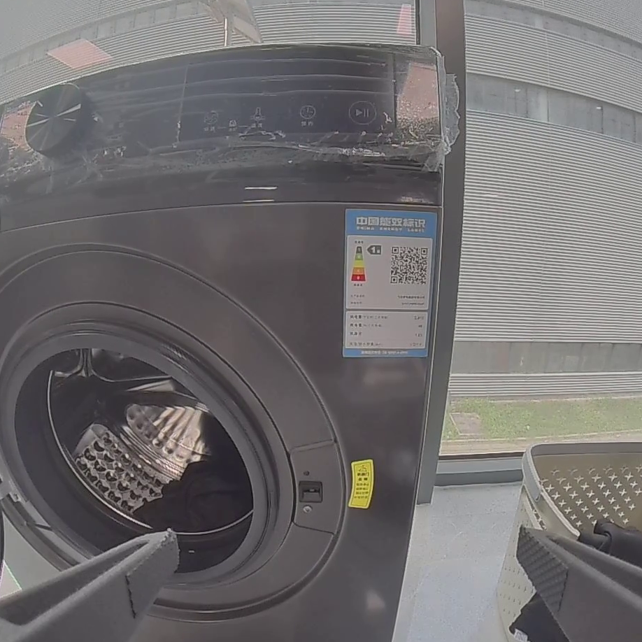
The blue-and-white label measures 6 cm across.
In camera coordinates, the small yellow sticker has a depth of 32 cm.
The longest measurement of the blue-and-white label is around 11 cm.
